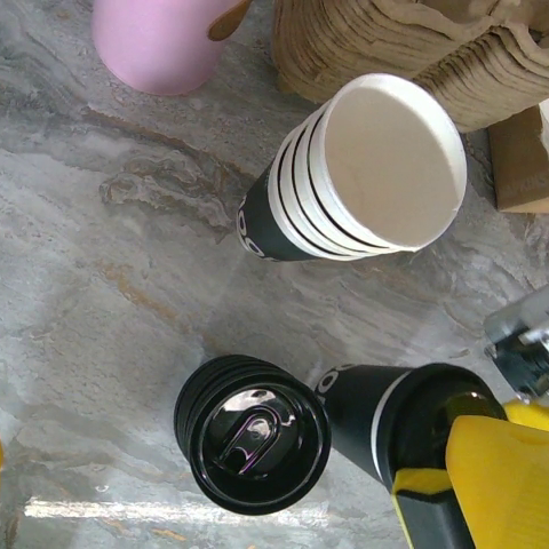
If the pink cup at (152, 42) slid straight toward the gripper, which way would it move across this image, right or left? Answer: Right.
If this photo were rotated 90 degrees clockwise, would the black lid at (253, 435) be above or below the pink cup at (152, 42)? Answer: Below.
